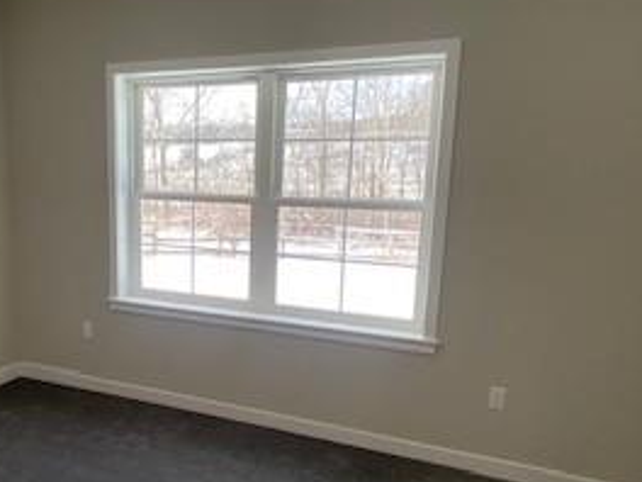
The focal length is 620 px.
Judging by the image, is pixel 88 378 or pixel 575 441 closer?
pixel 575 441

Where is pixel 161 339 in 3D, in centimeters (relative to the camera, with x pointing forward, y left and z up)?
(364, 99, -60)

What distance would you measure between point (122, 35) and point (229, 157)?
3.08 feet

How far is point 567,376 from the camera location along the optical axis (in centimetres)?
303

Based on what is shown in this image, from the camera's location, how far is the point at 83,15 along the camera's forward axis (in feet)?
11.6

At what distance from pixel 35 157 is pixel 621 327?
3309 millimetres

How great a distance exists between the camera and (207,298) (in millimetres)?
3650

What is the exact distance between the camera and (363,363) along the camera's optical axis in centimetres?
329

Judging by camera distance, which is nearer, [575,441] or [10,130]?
[575,441]

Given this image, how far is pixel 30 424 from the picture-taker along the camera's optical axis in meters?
3.21

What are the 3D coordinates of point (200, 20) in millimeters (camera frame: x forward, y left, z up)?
(3339, 679, 1179)

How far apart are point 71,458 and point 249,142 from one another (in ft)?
6.34

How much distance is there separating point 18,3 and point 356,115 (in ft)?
7.34

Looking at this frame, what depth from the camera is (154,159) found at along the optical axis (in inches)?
144

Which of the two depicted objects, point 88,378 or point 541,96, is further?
point 88,378

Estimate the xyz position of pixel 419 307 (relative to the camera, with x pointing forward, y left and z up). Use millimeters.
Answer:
(3244, -448, -343)

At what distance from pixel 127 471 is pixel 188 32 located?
232 centimetres

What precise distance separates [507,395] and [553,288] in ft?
1.79

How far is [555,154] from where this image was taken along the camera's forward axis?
295 cm

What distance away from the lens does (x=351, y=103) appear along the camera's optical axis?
3282 mm

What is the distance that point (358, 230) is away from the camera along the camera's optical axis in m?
3.33
